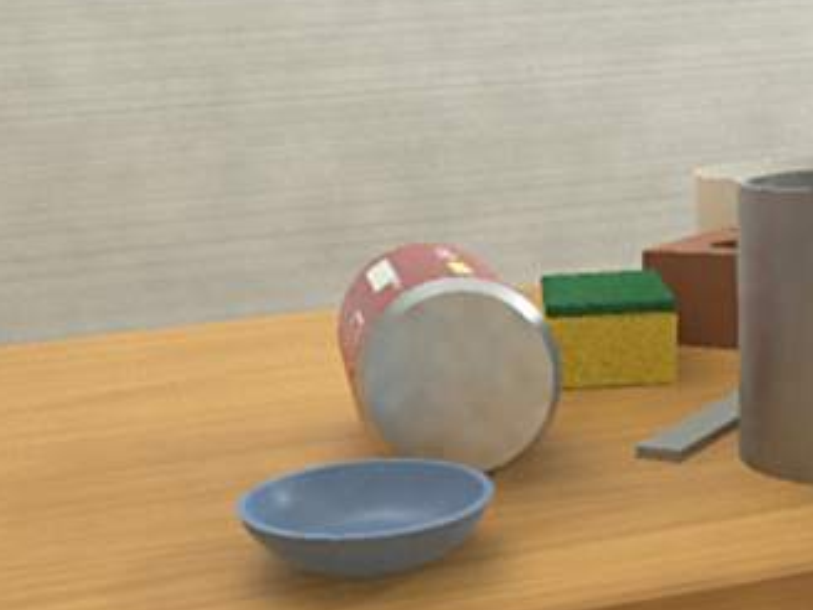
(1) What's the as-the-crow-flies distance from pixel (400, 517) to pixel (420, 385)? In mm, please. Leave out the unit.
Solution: 55
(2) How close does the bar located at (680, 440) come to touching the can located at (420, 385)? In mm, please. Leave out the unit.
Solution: 36
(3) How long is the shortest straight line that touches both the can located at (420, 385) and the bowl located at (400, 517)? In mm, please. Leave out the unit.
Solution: 25
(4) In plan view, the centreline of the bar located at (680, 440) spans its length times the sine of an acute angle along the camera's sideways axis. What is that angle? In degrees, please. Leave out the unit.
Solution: 37
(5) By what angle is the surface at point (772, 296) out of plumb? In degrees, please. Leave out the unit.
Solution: 0
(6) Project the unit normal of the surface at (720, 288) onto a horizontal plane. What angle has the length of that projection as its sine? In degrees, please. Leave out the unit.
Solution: 90
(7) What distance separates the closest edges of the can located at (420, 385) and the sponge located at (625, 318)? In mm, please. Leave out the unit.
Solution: 30
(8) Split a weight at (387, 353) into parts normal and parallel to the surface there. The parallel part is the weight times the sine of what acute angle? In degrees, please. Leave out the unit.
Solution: 89
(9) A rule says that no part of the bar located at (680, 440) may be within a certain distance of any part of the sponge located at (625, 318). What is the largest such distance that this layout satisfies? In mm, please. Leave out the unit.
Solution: 40
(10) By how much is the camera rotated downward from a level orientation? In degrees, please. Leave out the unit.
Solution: 10
